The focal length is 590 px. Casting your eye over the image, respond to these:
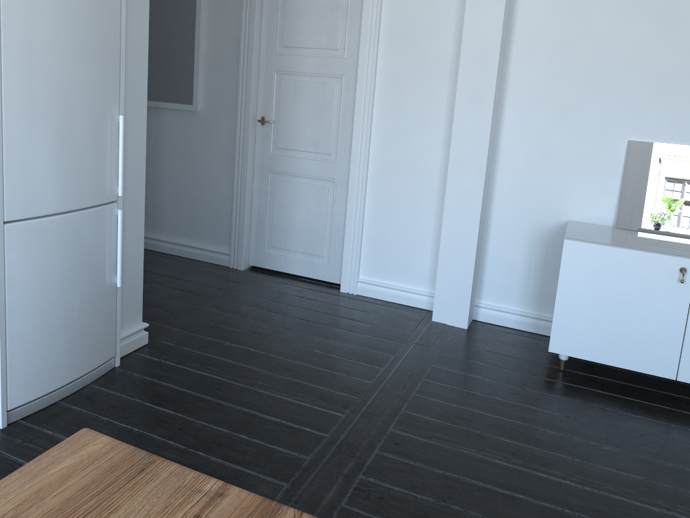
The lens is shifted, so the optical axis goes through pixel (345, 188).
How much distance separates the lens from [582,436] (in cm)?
257

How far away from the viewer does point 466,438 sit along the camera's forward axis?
2.49 meters

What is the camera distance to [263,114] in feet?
14.2

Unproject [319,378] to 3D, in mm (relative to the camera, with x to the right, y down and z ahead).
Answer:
(-123, 929, 2897)

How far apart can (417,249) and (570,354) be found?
3.89 feet

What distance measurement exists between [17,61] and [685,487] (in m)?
2.96

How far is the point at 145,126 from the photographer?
2921 millimetres

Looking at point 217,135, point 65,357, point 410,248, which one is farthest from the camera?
point 217,135

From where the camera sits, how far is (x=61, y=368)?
8.23 ft

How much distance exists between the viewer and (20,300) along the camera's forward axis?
90.2 inches

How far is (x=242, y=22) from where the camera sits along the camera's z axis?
13.8 ft

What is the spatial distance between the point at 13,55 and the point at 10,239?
0.67 m

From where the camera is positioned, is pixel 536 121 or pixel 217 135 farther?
pixel 217 135

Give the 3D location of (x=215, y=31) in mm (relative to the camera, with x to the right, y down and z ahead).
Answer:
(-940, -1142, 4324)

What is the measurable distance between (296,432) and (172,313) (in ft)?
4.68

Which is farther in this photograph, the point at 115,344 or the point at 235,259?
the point at 235,259

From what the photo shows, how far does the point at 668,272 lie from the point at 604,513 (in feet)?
4.11

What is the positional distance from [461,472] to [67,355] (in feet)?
5.54

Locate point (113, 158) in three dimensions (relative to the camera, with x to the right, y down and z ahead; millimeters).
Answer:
(-1032, -131, 2645)

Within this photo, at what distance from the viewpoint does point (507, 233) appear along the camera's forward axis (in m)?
3.69

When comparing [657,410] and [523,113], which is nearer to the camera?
[657,410]

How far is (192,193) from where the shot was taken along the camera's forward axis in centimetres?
458

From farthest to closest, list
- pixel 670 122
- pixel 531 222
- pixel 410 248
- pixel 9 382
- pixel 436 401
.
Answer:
pixel 410 248, pixel 531 222, pixel 670 122, pixel 436 401, pixel 9 382
